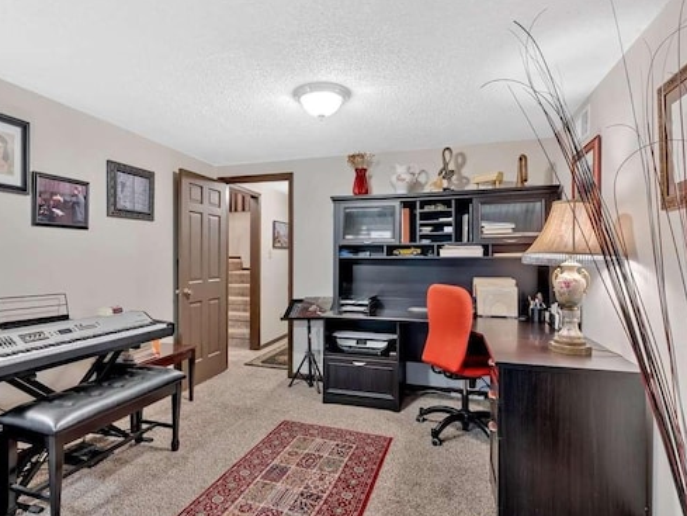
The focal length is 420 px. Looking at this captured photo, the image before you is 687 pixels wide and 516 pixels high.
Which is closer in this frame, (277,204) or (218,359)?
(218,359)

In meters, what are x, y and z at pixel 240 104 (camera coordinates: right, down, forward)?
(-0.72, -1.07, 2.90)

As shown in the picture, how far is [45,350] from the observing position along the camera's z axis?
6.89ft

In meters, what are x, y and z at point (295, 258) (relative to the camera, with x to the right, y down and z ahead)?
(-0.53, 0.00, 4.47)

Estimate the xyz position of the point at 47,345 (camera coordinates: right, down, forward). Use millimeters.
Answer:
(-1639, 481, 2165)

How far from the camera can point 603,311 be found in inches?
101

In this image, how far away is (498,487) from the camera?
6.82 feet

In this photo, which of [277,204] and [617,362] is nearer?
[617,362]

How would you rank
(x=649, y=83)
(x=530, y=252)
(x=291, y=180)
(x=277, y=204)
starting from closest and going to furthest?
(x=649, y=83) → (x=530, y=252) → (x=291, y=180) → (x=277, y=204)

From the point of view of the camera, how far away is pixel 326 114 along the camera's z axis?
2757 mm

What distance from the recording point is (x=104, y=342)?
7.94 ft

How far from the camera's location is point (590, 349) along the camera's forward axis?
7.48 feet

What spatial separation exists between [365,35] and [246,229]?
4.15 m

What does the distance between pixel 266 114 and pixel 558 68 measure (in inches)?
74.1

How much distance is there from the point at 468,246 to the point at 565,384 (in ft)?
5.82

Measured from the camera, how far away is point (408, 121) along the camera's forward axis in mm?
3343

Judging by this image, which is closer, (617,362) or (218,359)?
(617,362)

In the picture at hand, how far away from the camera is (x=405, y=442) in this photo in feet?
9.59

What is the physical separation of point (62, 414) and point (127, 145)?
2289 millimetres

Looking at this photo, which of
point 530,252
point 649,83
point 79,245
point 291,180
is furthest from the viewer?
point 291,180

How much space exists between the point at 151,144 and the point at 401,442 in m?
3.23

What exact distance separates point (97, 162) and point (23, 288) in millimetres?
1114

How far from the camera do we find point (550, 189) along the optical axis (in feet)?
11.6
